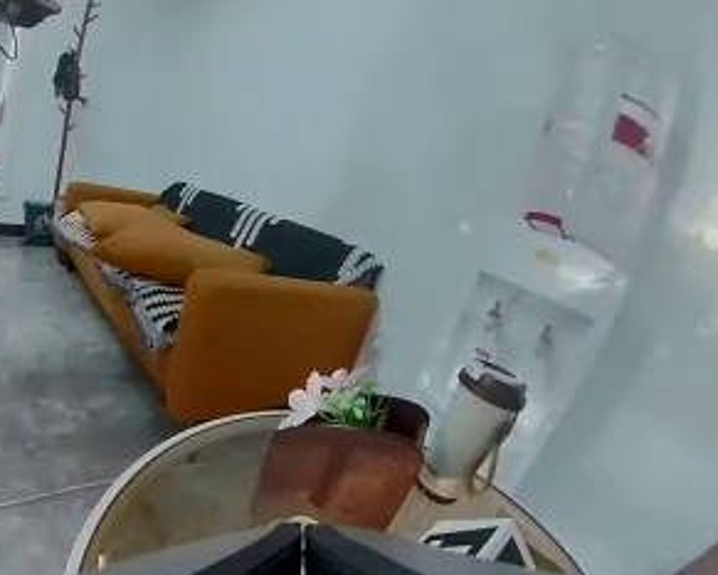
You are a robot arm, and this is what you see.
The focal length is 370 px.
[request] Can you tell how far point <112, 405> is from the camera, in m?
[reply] 0.95
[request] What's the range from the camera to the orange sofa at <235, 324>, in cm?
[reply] 83
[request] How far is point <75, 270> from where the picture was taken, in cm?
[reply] 187
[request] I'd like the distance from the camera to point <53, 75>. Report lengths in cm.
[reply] 193
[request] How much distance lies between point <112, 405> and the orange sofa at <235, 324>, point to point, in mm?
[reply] 561
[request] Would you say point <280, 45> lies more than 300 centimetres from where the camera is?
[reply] No
